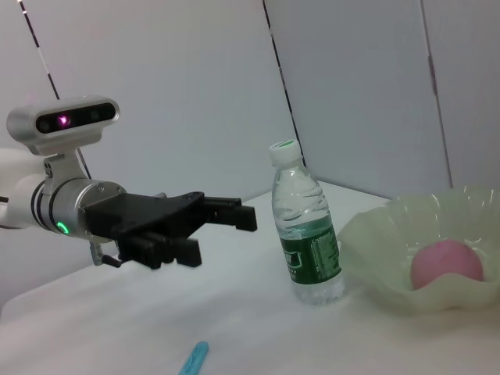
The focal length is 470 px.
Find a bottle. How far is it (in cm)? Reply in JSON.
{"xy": [302, 219], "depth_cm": 48.2}
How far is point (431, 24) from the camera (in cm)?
54.3
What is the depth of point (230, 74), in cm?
87.7
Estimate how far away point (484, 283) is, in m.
0.380
